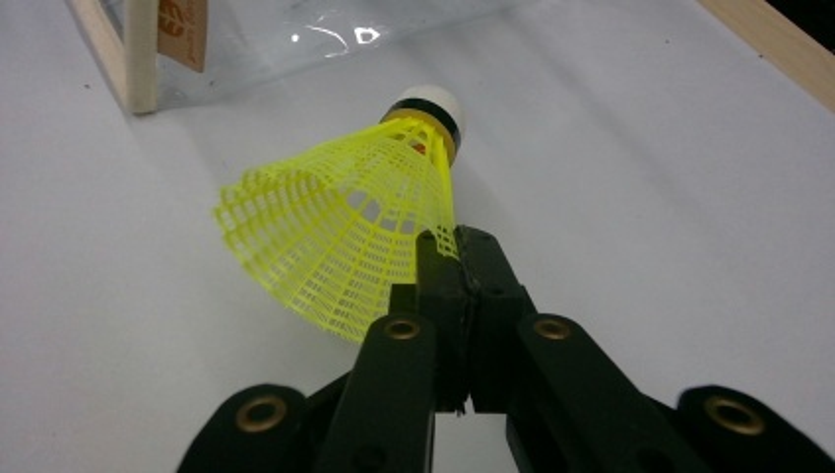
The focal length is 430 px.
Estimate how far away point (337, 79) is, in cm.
19.9
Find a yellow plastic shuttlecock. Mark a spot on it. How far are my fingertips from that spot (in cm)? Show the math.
Where the fingertips would meet: at (450, 268), depth ≈ 11.2 cm
Yellow plastic shuttlecock: at (323, 213), depth ≈ 10.5 cm
Ahead = object depth − fingertip depth = 10.5 − 11.2 = -0.7 cm
Right of the fingertips ≈ -3.2 cm
Down from the fingertips ≈ -1.4 cm
Straight-line distance = √(ahead² + right² + down²) = √((-0.7)² + (-3.2)² + (-1.4)²) = 3.6 cm
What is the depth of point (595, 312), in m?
0.165
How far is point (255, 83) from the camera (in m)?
0.191
